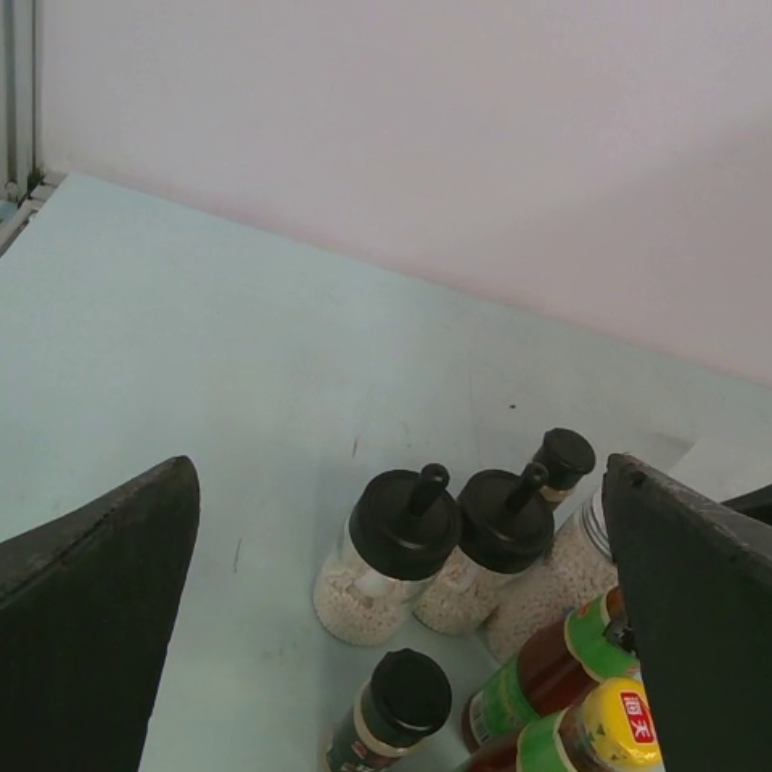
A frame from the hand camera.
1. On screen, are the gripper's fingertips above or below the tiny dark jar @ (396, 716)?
The gripper's fingertips appear above the tiny dark jar @ (396, 716) in the picture.
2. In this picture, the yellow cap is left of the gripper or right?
Right!
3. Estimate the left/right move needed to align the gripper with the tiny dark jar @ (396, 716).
Just about 0.3 cm left.
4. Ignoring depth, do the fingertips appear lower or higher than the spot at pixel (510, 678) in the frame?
The fingertips are higher in the frame.
